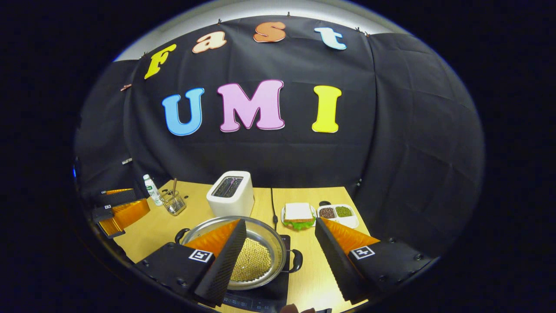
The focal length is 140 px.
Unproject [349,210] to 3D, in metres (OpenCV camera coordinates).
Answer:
(0.289, 0.232, 0.481)

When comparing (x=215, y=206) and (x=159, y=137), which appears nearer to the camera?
(x=215, y=206)

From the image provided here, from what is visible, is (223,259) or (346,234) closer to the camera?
(223,259)

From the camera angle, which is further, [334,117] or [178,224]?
[334,117]

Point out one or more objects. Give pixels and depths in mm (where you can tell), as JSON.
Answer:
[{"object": "flat black induction cooktop", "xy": [265, 295]}, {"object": "small plate", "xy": [283, 214]}, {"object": "shallow steel pot", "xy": [256, 252], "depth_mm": 302}, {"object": "white two-slot toaster", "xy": [230, 193], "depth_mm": 455}, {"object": "yellow wooden table", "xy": [312, 269]}]

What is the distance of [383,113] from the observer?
0.655 meters

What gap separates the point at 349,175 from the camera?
880 mm

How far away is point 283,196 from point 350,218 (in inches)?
13.47

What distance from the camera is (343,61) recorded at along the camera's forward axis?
0.582 meters

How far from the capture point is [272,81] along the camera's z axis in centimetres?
63.5

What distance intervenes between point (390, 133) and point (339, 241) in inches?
35.48

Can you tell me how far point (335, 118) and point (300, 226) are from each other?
0.655 meters

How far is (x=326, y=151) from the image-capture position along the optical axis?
80.2 cm

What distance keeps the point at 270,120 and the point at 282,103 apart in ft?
0.415

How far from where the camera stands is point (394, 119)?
1.976 feet

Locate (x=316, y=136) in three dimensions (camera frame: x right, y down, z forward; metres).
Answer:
(0.221, -0.152, 0.763)

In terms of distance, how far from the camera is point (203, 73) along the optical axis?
58.5 centimetres

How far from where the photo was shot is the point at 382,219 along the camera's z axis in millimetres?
673
